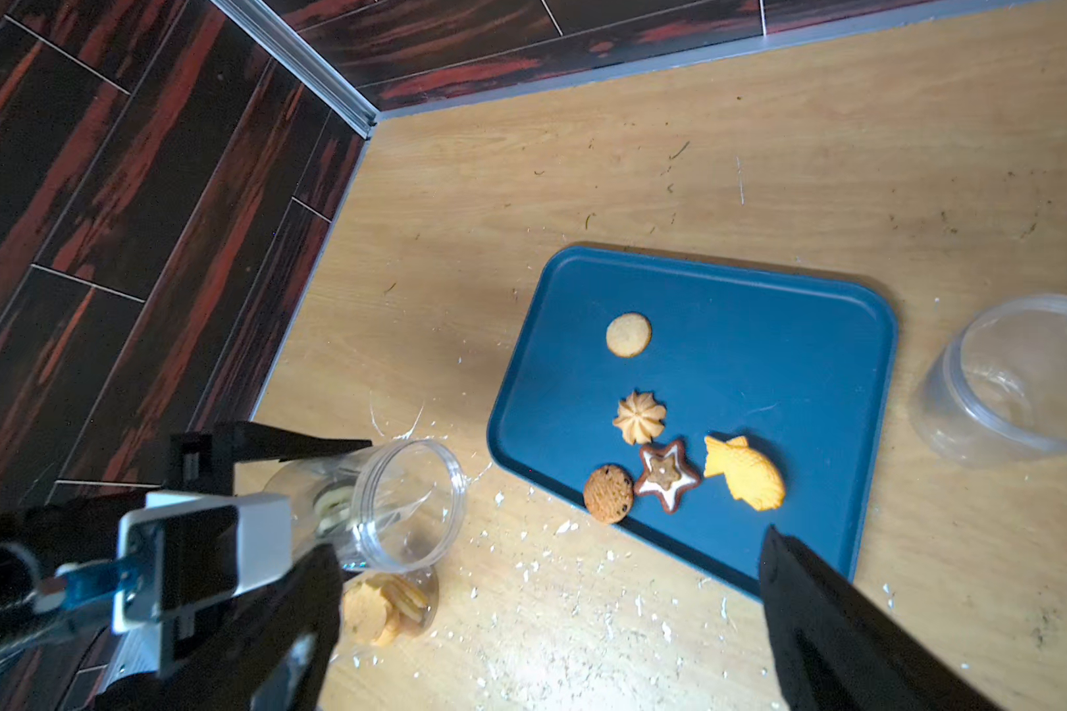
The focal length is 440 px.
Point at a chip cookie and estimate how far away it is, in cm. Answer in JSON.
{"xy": [609, 494], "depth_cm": 35.7}
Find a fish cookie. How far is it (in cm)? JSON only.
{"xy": [745, 472], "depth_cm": 31.5}
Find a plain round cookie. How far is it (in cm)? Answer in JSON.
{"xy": [628, 333], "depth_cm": 40.6}
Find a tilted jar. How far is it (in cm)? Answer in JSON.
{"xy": [378, 503], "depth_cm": 21.8}
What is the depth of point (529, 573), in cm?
38.4
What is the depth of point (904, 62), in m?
0.379
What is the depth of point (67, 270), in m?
0.539
